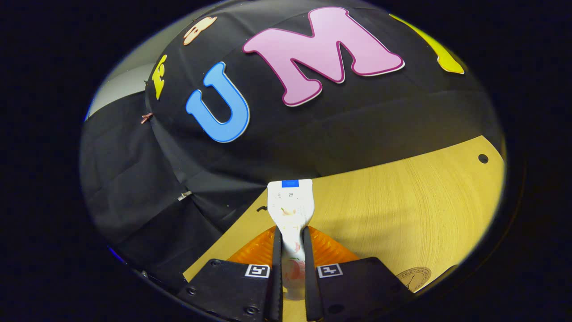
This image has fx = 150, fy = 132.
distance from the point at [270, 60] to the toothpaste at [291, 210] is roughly 0.454 m
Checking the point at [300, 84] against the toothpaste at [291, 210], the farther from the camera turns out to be the point at [300, 84].
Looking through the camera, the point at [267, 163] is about 0.615 m away.
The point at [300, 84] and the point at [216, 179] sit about 0.672 m from each other.
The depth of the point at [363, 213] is 0.309 m.
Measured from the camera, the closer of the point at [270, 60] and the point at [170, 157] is the point at [270, 60].
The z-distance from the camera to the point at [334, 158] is 0.515 m.
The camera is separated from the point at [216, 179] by 0.727 m.
